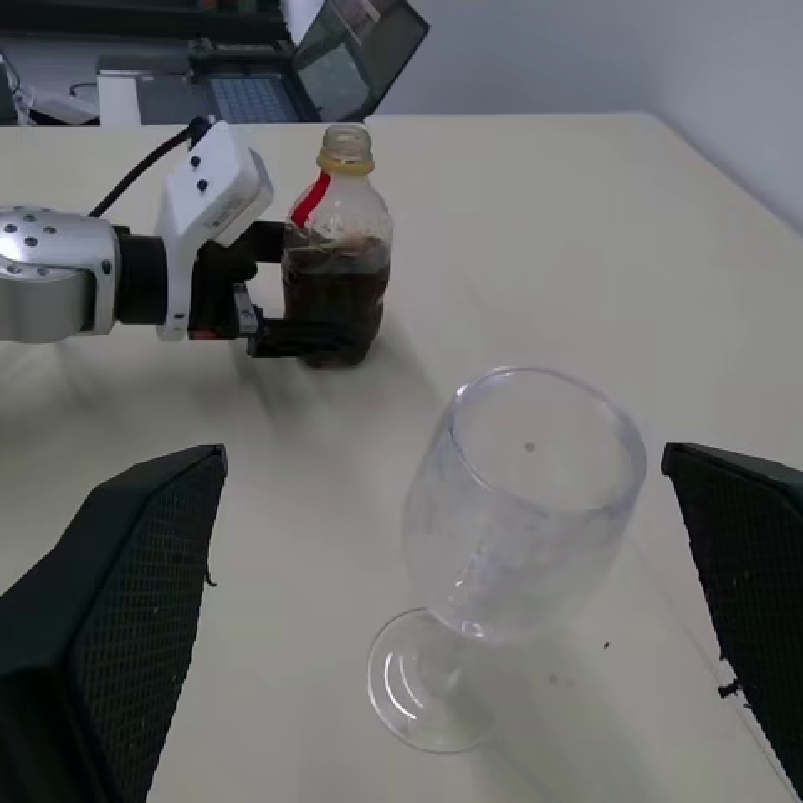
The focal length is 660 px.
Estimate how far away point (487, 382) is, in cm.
19.8
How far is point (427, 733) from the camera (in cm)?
28.8
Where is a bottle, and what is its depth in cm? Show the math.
Location: (338, 230)
Edges: (327, 366), (347, 124)
Span in the image = √((347 - 327)² + (366 - 124)²) = 243 px
Actual span ≈ 14.7 cm
Distance = focal length · actual span / span in the image = 660 · 14.7 / 243 = 39.9 cm
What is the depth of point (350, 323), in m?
0.409
